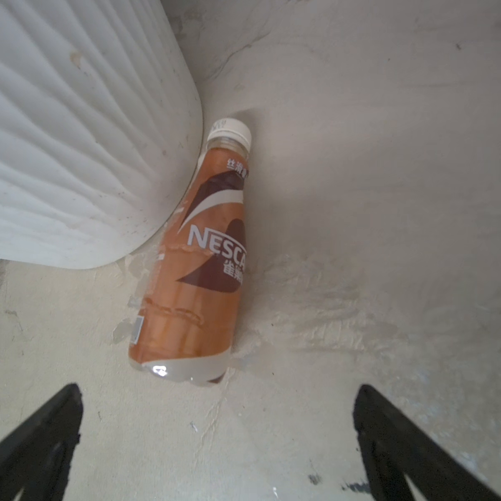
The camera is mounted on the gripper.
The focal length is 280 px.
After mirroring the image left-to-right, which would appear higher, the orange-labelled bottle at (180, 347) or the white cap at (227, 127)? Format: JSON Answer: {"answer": "the white cap"}
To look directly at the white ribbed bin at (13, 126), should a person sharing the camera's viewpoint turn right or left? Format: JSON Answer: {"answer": "left"}
